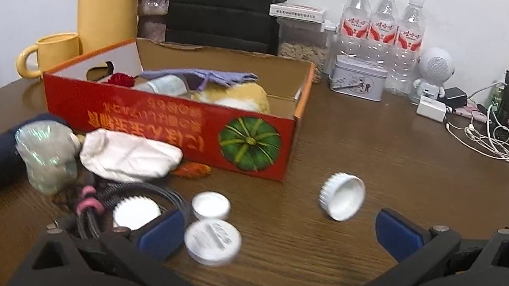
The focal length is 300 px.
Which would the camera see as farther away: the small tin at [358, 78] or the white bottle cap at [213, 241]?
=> That's the small tin.
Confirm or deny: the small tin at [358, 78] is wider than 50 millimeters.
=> yes
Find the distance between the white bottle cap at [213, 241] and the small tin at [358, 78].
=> ~17.6 inches
